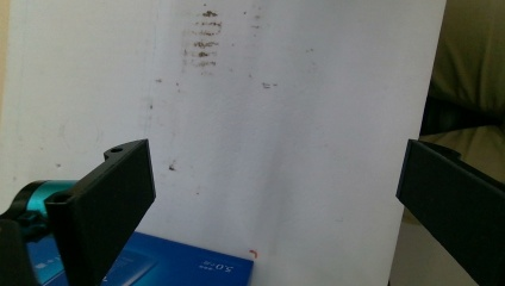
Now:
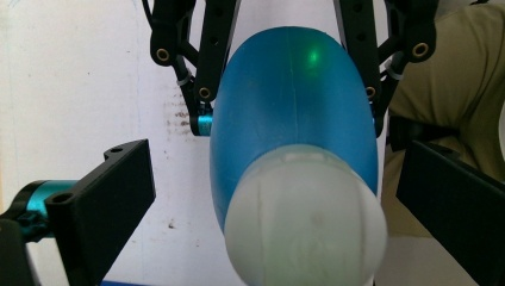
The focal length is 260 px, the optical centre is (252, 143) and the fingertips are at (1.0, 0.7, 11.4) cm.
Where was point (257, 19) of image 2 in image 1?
out of view
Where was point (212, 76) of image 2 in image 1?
out of view
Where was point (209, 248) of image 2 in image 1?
[209, 197]
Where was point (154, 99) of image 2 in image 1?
[173, 25]
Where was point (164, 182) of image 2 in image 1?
[172, 118]
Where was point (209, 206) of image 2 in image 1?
[215, 150]
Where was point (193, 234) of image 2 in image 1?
[194, 179]
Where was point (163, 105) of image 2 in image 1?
[183, 33]
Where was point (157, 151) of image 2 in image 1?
[169, 84]
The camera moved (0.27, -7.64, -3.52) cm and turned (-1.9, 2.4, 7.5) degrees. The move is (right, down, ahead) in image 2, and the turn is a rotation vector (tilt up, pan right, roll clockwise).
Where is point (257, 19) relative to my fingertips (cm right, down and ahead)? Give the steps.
Match in image 1: out of view, so can't triangulate
Depth ≈ 30.1 cm
Right of the camera = (x − centre x) × depth ÷ focal length = (257 − 252) × 30.1 ÷ 260 = 0.6 cm
Down from the camera = (y − centre y) × depth ÷ focal length = (19 − 143) × 30.1 ÷ 260 = -14.4 cm
From the fingertips = (right, down, depth) − fingertips = (0.6, -14.4, 30.1) − (1.0, 0.7, 11.4) = (-0.4, -15.1, 18.7) cm
Between the fingers? no
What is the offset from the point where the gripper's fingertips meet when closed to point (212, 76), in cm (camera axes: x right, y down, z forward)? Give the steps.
Match in image 1: out of view, so can't triangulate
Depth ≈ 12.2 cm
Right of the camera = (x − centre x) × depth ÷ focal length = (212 − 252) × 12.2 ÷ 260 = -1.9 cm
Down from the camera = (y − centre y) × depth ÷ focal length = (76 − 143) × 12.2 ÷ 260 = -3.1 cm
From the fingertips = (right, down, depth) − fingertips = (-1.9, -3.1, 12.2) − (1.0, 0.7, 11.4) = (-2.9, -3.8, 0.8) cm
Between the fingers? no
